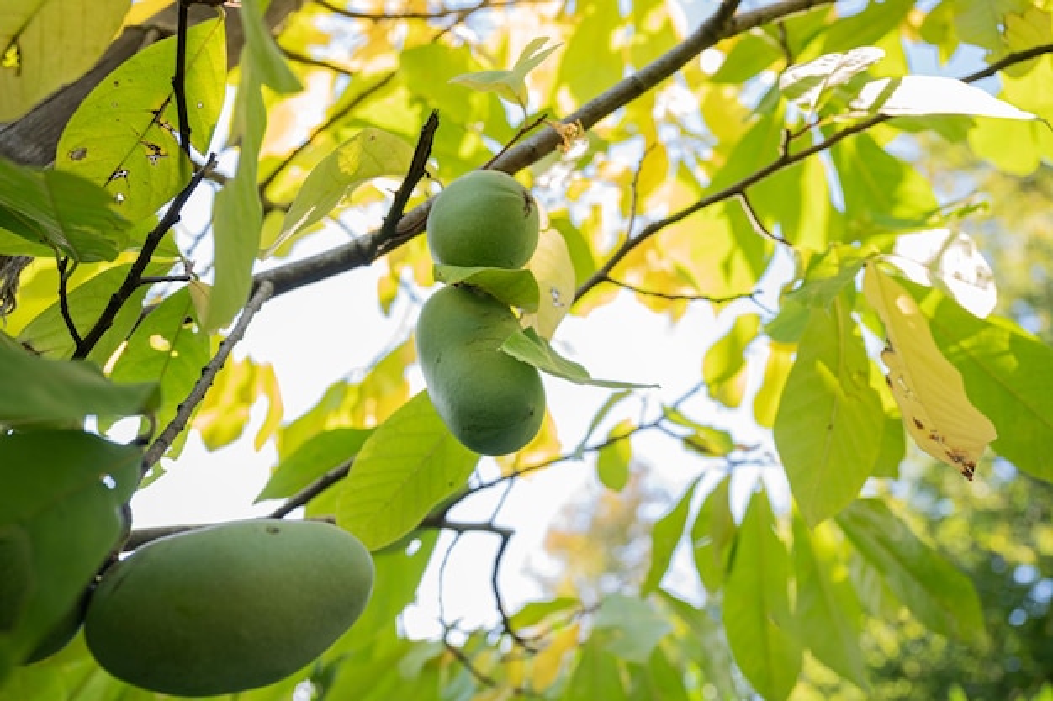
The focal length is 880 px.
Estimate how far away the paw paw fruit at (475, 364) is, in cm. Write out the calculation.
Opposite edges: (443, 287), (514, 453)
Physical size ~ 11.2 cm
Size in pixels = sqrt((514 - 443)**2 + (453 - 287)**2) = 181 px
Distance from the camera = focal length * physical size / size in pixels = 880 * 11.2 / 181 = 54.5 cm
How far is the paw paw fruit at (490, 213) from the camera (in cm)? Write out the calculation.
Opposite edges: (427, 219), (540, 219)
Physical size ~ 7.7 cm
Size in pixels = 540 - 427 = 113 px
Distance from the camera = focal length * physical size / size in pixels = 880 * 7.7 / 113 = 60.0 cm
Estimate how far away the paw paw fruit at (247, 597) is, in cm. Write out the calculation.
Opposite edges: (83, 624), (374, 583)
Physical size ~ 13.7 cm
Size in pixels = sqrt((374 - 83)**2 + (624 - 583)**2) = 294 px
Distance from the camera = focal length * physical size / size in pixels = 880 * 13.7 / 294 = 41.0 cm
